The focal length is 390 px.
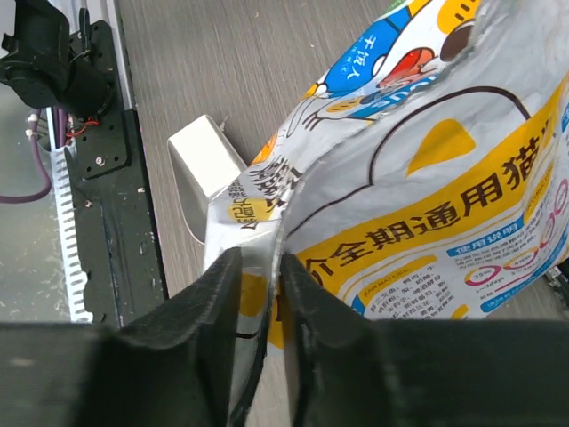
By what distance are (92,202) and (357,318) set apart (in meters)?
0.436

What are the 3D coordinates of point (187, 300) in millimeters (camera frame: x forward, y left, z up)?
(93, 24, -21)

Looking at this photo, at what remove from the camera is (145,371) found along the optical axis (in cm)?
4.6

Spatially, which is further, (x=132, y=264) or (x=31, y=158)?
(x=31, y=158)

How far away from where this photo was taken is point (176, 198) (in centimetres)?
42.1

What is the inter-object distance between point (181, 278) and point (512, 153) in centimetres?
33.5

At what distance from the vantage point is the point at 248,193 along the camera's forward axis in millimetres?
156

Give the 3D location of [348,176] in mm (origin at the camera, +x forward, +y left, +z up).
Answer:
(147, -24, 14)

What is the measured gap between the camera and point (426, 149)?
0.479ft

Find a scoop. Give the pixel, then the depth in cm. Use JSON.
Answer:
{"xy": [200, 170], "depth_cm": 38.8}

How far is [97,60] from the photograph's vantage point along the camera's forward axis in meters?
0.465

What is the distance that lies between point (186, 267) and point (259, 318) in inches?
11.52

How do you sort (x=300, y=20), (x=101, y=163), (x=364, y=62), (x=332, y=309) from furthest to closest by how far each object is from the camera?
(x=101, y=163), (x=300, y=20), (x=364, y=62), (x=332, y=309)

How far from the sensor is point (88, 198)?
44.7 centimetres

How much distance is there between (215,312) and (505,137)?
12.8cm

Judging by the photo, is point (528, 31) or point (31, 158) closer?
point (528, 31)

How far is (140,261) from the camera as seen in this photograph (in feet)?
1.381

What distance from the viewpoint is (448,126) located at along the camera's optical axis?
0.468 feet

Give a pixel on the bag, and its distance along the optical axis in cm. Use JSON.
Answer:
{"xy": [454, 178], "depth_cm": 15.4}
